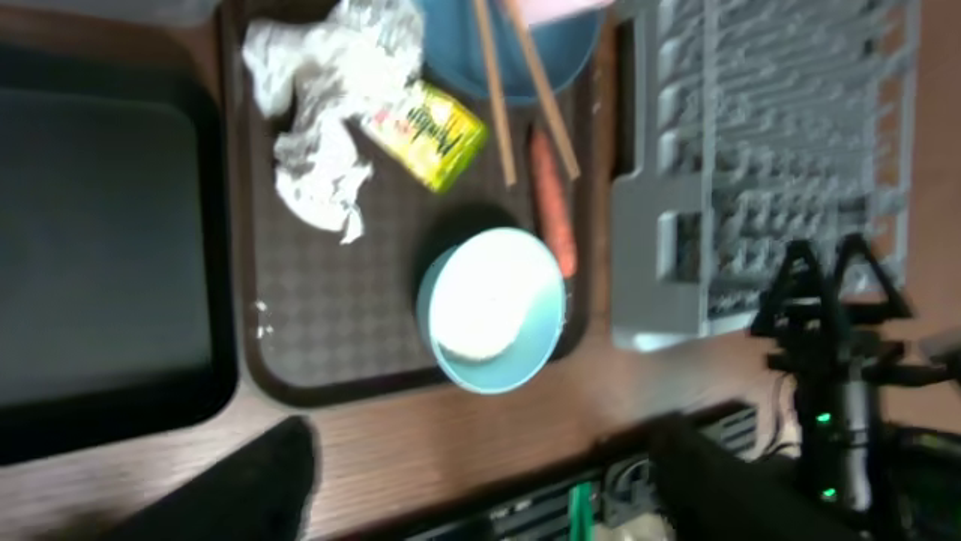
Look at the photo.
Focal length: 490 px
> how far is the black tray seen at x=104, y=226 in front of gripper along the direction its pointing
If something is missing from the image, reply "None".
To be level with the black tray seen at x=104, y=226, the gripper must still advance 171 millimeters.
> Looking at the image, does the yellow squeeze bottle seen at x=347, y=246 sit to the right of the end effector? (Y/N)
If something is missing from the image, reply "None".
None
